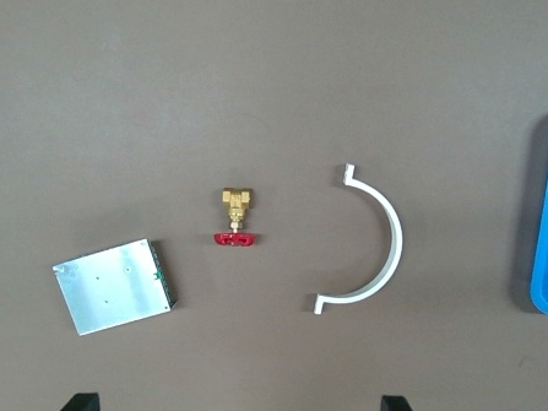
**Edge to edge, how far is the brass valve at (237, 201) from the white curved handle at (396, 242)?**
11.3 cm

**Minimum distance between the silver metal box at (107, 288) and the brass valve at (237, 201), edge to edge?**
9.9 cm

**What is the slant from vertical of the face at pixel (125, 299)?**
90 degrees

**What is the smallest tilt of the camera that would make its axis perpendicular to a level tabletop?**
6 degrees

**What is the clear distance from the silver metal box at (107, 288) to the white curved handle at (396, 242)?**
18.0 cm

